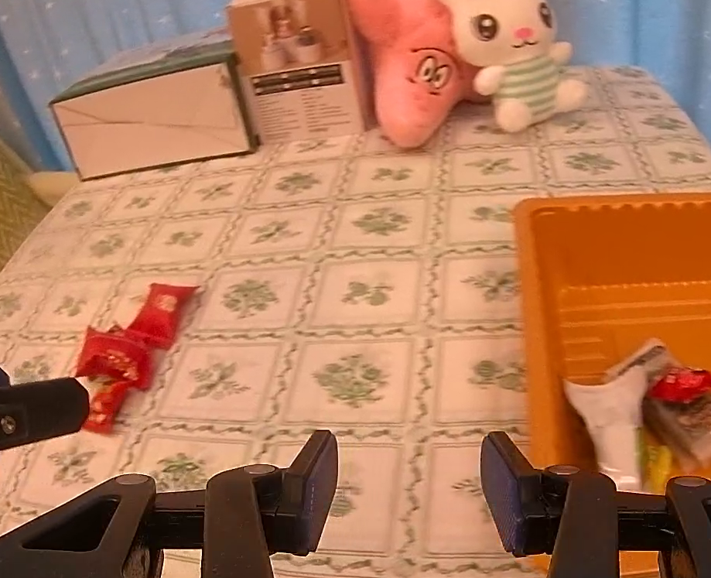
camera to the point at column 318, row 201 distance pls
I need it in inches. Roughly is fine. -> ~22 in
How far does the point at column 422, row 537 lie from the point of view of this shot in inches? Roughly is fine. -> ~12 in
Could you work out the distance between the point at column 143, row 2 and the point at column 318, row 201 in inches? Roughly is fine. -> ~29 in
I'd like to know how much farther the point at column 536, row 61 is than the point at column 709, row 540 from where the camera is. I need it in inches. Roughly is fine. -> ~20 in
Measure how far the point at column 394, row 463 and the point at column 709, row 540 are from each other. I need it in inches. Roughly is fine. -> ~11 in
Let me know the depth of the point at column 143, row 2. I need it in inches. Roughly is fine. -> ~38 in
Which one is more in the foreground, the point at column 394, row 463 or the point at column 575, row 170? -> the point at column 394, row 463
